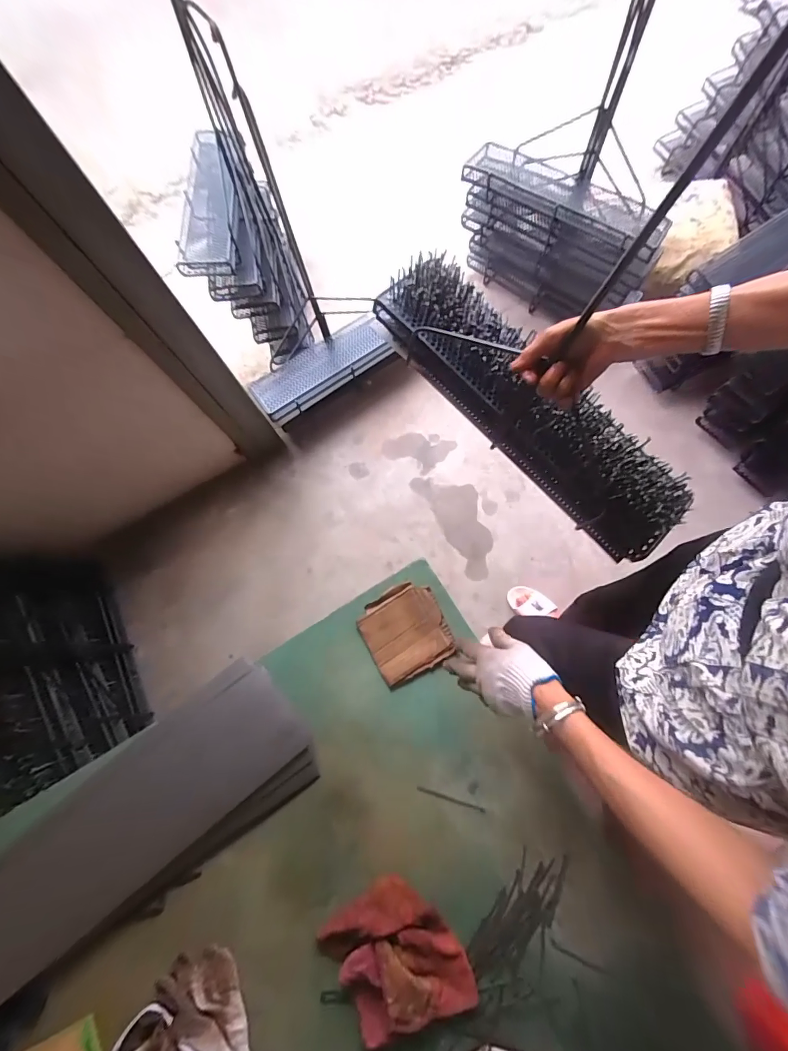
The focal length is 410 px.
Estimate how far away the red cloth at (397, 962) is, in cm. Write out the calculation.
Edge pixels: (379, 878), (446, 1019)
Actual size ≈ 20.9 cm
Size in pixels = √((446 - 379)² + (1019 - 878)²) = 156 px
Depth = focal length · actual size / size in pixels = 410 · 20.9 / 156 = 54.9 cm
